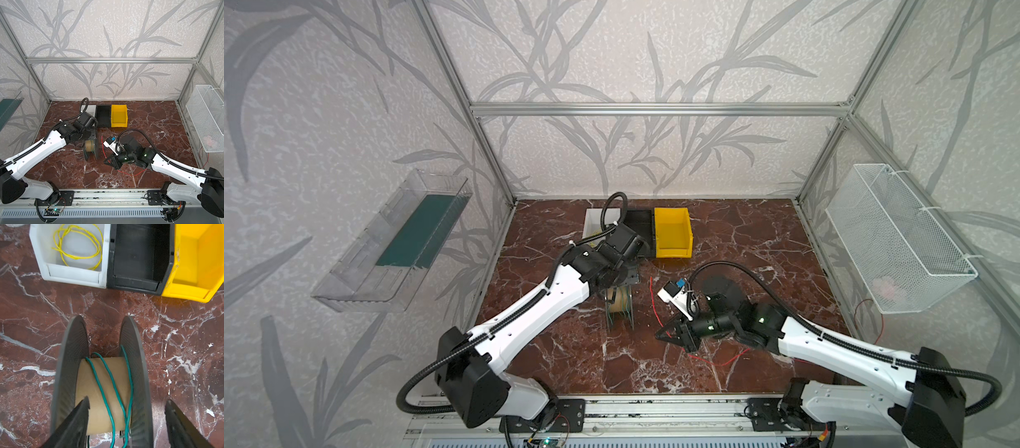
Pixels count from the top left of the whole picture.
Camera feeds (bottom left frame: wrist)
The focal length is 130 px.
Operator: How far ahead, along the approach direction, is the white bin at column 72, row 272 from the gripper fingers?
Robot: 20.1cm
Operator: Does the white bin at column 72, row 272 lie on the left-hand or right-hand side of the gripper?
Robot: left
